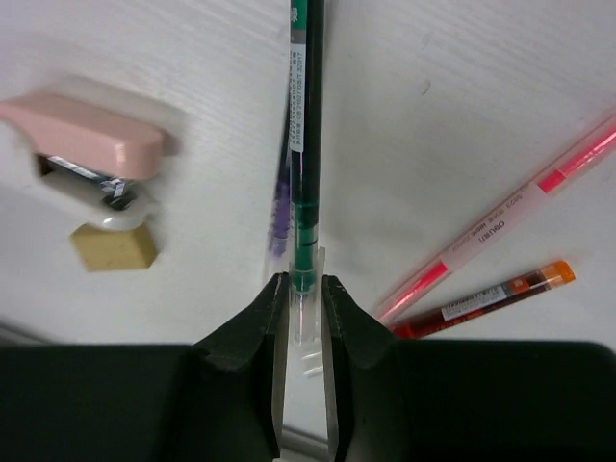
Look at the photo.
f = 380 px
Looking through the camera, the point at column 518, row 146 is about 5.6 inches away.
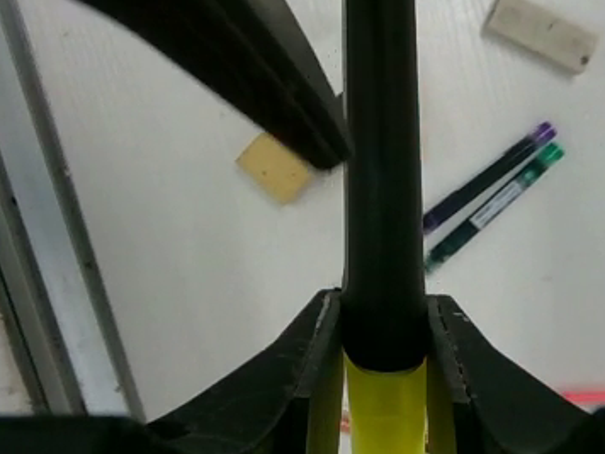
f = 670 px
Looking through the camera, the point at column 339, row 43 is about 12.1 inches away.
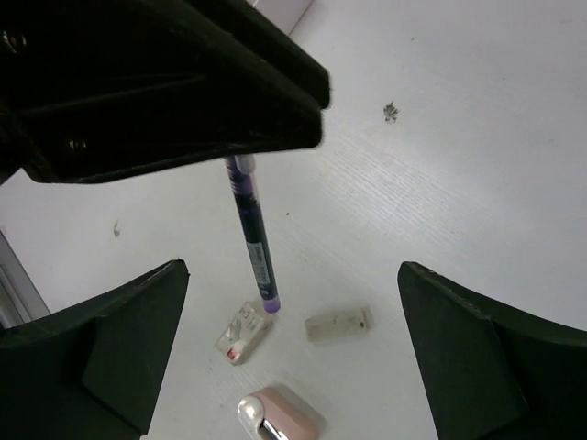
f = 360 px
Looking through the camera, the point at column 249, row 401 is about 12.3 inches away.
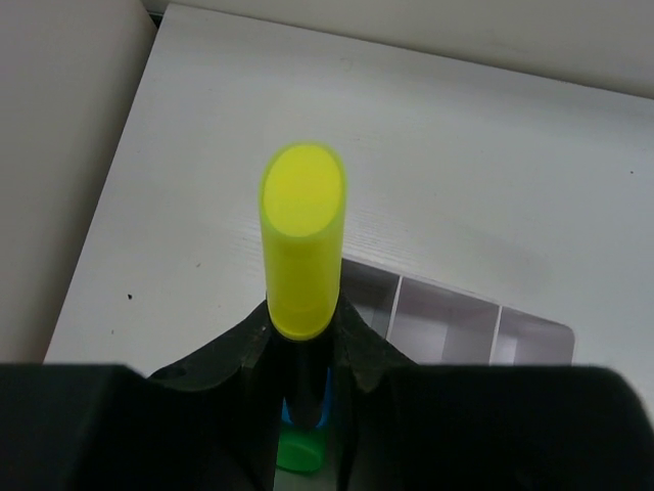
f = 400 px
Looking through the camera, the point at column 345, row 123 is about 11.7 inches away.
